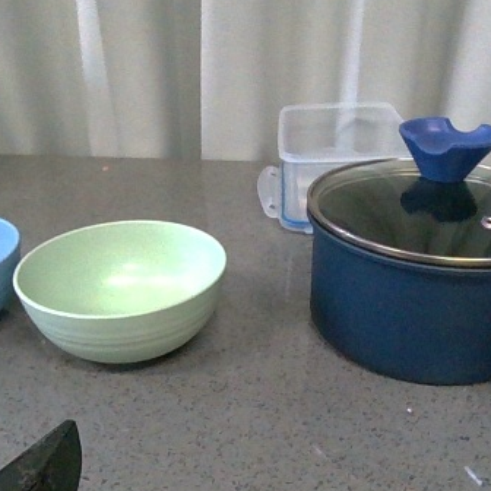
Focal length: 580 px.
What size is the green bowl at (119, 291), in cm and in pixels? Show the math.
Physical span ~ 12.2 cm
Edges: (16, 292), (219, 292)
Span in the image = 219 - 16 = 203 px
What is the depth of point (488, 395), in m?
0.35
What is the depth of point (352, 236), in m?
0.33
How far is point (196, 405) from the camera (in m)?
0.34
